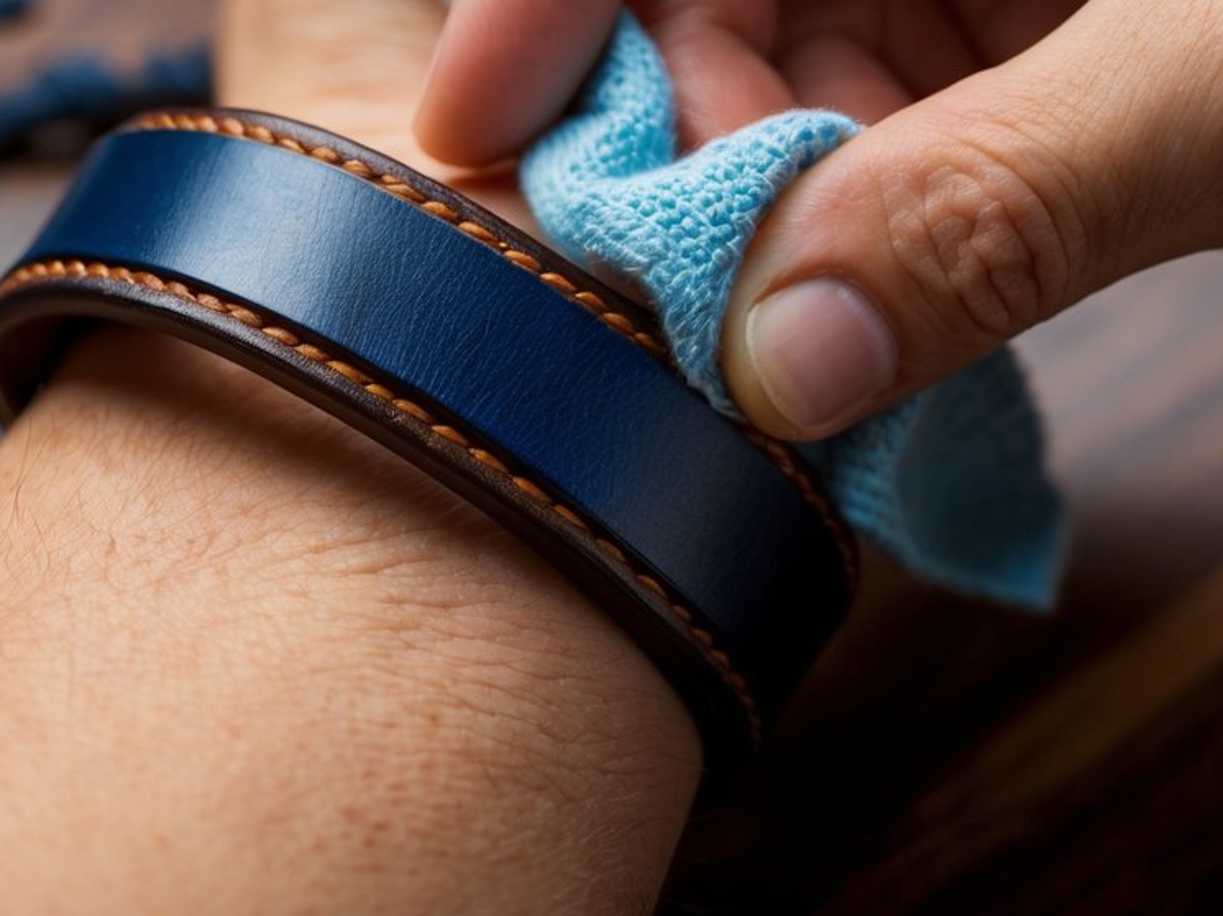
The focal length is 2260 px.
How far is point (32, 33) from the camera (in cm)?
23.0
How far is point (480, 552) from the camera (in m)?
0.158
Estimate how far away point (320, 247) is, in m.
0.154
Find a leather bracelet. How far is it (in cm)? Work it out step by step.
Position in the image: (450, 378)
Edge pixels: (86, 169), (846, 611)
Span in the image = √((846 - 86)² + (611 - 169)²) = 879 px
True span ≈ 6.0 cm
Distance from the camera = focal length × true span / span in the image = 2260 × 6.0 / 879 = 15.4 cm
